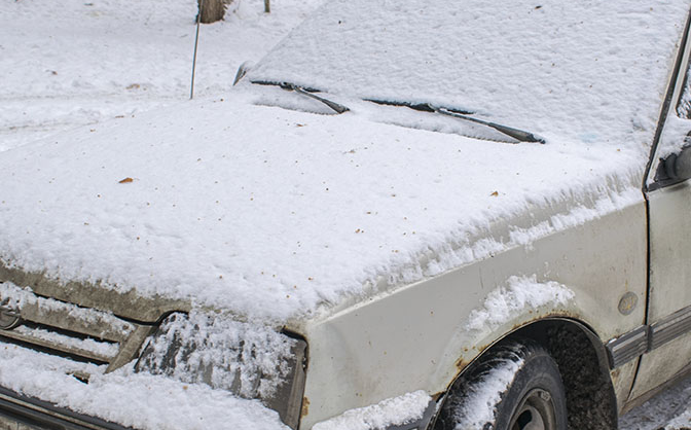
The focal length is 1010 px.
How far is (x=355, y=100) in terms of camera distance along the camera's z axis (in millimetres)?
3235

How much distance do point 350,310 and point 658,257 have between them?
1.16m

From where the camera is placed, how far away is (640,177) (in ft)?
9.03

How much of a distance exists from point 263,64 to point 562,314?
5.58 feet

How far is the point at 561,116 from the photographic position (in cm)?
291

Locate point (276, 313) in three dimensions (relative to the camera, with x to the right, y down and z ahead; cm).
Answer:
(-14, 19, 199)

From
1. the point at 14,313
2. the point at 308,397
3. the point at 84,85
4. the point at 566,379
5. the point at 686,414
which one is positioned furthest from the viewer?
the point at 84,85

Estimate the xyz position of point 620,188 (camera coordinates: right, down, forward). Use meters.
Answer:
(0.74, -0.07, 2.68)

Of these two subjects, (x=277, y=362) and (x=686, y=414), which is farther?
(x=686, y=414)

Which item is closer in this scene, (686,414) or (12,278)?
(12,278)

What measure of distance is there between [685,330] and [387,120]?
3.60 feet

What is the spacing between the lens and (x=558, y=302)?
2444mm

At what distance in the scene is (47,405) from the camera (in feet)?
7.11

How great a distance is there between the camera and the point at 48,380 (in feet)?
7.17

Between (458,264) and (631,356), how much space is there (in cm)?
83

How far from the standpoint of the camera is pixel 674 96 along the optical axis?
2.92m

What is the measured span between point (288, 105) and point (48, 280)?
48.0 inches

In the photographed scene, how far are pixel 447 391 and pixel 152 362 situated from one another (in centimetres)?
65

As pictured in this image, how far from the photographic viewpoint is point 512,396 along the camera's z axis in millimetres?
2356

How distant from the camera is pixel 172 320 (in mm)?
2111

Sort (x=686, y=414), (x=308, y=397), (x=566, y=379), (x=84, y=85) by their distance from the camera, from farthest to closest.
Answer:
(x=84, y=85) > (x=686, y=414) > (x=566, y=379) > (x=308, y=397)

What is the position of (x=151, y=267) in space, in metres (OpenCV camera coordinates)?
(-0.41, 0.11, 2.18)

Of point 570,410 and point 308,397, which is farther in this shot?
point 570,410
